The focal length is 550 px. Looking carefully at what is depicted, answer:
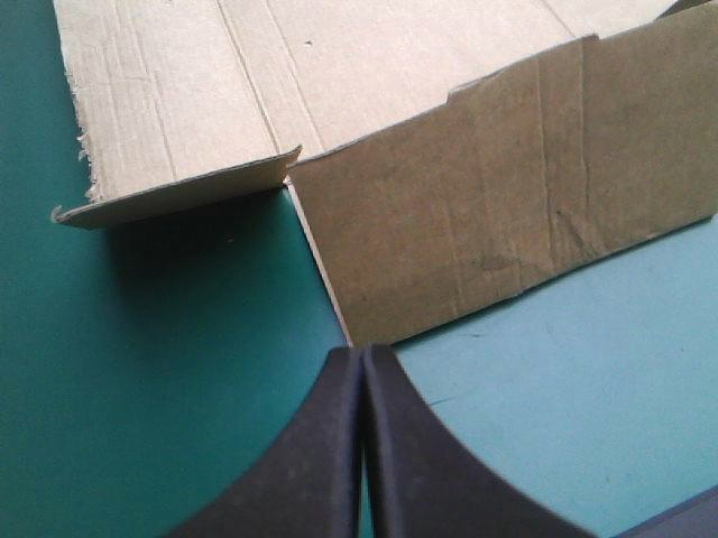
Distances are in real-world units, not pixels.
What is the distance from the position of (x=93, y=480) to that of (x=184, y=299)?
0.08 metres

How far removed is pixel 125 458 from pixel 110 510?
0.061ft

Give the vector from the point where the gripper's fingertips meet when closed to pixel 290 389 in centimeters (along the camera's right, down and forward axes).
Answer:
(-2.8, 3.0, 10.9)

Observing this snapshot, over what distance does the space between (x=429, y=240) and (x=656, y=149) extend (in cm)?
9.4

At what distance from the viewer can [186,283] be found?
25.6 centimetres

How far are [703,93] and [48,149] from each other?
30.5 cm

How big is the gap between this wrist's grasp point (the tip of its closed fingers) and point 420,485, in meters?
0.05

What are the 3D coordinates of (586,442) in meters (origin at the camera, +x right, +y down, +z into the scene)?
(0.086, 0.075, 0.208)

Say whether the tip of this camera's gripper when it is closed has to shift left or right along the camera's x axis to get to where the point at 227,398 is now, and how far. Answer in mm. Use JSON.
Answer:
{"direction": "left", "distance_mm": 54}

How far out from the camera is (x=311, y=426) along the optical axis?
8.4 centimetres

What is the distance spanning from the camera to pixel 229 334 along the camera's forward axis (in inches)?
9.55

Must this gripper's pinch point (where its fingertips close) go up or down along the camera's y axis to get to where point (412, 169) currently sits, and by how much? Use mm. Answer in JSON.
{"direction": "up", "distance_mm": 55}

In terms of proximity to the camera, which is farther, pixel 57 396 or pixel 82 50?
pixel 82 50

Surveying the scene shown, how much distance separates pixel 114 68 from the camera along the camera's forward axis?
31.8 centimetres

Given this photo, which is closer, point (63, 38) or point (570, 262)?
point (570, 262)

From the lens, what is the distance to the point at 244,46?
0.32 m

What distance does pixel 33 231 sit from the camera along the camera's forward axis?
277mm

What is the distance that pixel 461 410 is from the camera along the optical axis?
0.22m

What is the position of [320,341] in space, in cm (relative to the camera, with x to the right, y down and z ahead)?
(-1.4, 4.3, 23.6)

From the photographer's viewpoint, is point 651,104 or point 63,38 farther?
point 63,38

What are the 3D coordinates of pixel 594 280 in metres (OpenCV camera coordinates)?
(0.101, 0.017, 0.234)

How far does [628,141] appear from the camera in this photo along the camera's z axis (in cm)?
20.6

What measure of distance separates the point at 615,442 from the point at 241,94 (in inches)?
9.42

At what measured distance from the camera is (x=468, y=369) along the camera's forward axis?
0.22m

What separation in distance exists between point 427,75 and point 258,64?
0.09 meters
